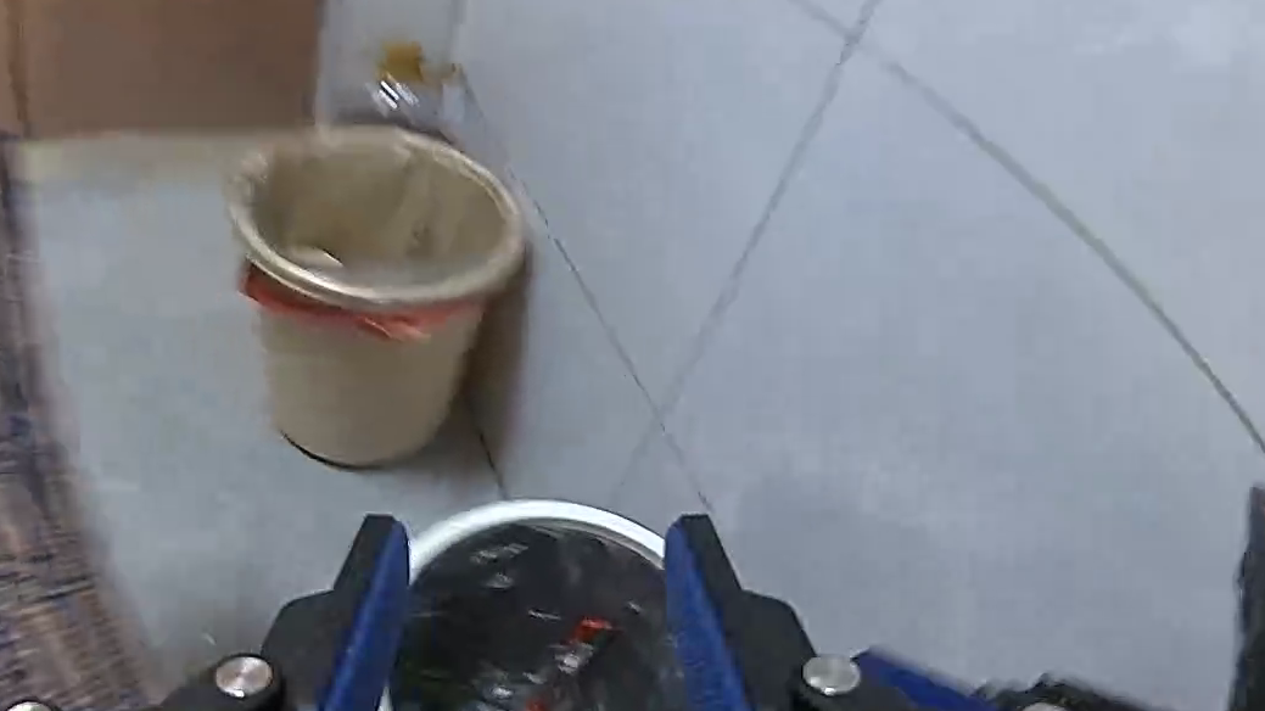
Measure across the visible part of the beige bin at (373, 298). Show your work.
True size ≈ 36.1 cm
Edges: (362, 126), (413, 455)
Apparent size = √((413 - 362)² + (455 - 126)²) = 333 px
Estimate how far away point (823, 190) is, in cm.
37.6
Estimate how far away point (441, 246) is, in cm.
81.1
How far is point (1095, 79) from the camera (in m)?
0.23
